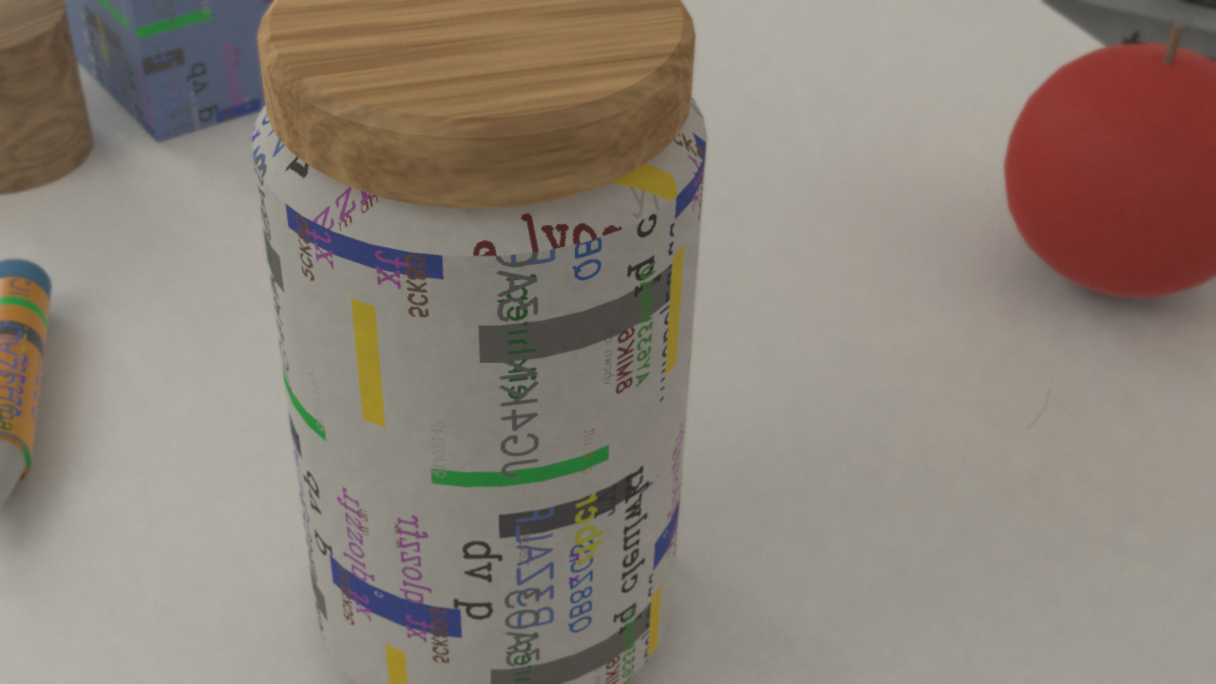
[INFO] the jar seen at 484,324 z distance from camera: 0.23m
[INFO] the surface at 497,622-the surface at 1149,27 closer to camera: The surface at 497,622
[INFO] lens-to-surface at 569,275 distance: 0.23m
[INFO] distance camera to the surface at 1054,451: 0.36m
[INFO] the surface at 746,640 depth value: 0.31m
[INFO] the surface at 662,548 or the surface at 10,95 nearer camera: The surface at 662,548
